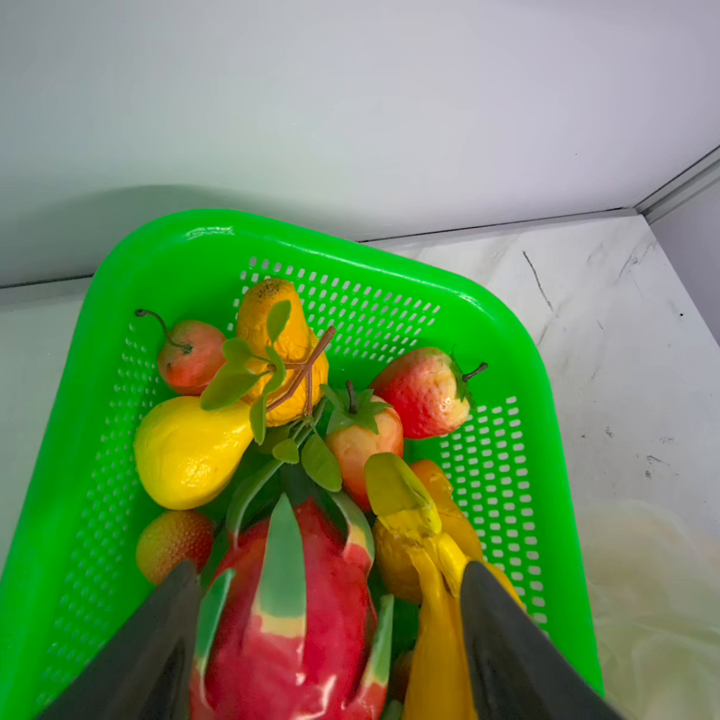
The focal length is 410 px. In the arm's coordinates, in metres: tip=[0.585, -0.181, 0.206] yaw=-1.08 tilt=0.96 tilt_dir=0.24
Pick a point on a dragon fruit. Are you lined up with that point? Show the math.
Dragon fruit: at (297, 623)
Where the gripper would land if it went straight down: (261, 579)
Error right in the picture ≈ 0.015 m
Error up in the picture ≈ -0.015 m
Picture right, in the arm's axes = (cos(yaw), sin(yaw)) = (cos(-1.08), sin(-1.08)) = (0.471, -0.882)
Picture up, in the arm's axes = (-sin(yaw), cos(yaw)) = (0.882, 0.471)
Move = error right × picture right + error up × picture up = 0.015 × (0.471, -0.882) + (-0.015) × (0.882, 0.471) = (-0.006, -0.020) m
Goal = tip + move = (0.585, -0.181) + (-0.006, -0.020) = (0.579, -0.201) m
Length of the move = √((-0.006)² + (-0.020)²) = 0.021 m
Lined up (within 0.02 m)? 0.021 ≥ 0.02, so no
